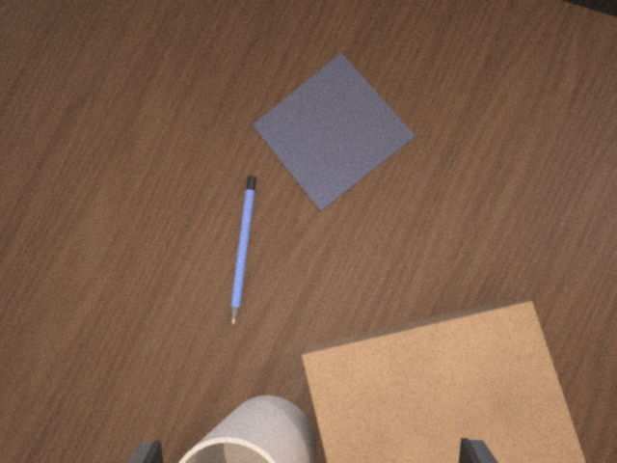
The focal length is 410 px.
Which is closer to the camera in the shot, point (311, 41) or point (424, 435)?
point (424, 435)

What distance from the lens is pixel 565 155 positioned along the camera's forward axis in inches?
13.63

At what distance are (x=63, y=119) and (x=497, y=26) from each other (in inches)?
17.18

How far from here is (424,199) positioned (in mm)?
361

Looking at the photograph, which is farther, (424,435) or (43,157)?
(43,157)

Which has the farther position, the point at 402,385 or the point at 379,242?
the point at 379,242

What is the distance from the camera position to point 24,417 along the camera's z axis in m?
0.397

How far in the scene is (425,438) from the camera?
0.958 ft

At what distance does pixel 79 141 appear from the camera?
16.70 inches

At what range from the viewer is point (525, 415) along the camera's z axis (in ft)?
0.931

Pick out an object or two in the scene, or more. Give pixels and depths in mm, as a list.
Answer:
- pen [243,246]: 374 mm
- box [442,390]: 294 mm
- tile [333,131]: 379 mm

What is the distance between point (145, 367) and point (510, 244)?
0.344 metres

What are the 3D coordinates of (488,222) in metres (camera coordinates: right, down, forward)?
(0.153, -0.008, 0.350)

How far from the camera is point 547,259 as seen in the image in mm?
339

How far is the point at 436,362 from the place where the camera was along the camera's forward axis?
0.297 m

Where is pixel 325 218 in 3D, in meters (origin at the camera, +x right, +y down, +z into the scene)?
(0.015, -0.012, 0.373)

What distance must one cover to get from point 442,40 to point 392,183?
14.0cm

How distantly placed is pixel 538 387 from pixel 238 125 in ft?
1.079
